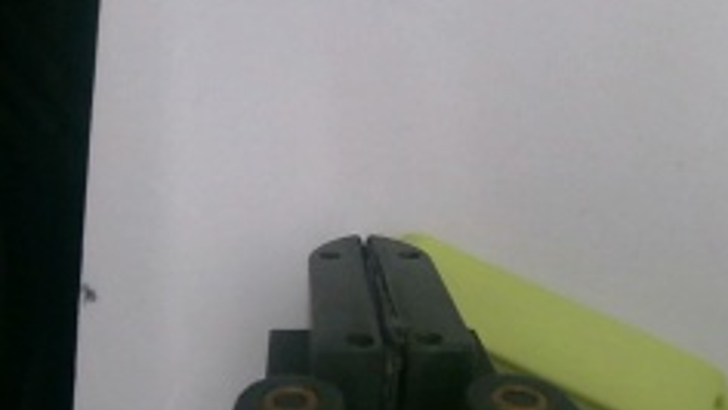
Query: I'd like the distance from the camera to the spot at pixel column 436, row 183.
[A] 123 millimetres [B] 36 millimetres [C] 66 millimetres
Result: [A]
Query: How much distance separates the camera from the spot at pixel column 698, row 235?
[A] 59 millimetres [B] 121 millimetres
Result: [B]
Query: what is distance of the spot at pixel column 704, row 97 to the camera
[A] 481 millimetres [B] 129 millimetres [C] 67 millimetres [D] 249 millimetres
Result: [B]
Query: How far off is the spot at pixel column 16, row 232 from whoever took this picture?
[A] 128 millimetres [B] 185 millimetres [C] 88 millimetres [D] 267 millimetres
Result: [B]
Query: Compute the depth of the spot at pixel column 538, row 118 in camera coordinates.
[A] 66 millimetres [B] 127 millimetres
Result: [B]
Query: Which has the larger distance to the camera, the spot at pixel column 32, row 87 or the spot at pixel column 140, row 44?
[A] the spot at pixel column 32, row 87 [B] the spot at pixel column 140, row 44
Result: [A]
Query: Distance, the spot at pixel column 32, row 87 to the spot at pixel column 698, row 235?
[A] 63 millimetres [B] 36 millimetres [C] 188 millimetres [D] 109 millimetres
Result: [C]
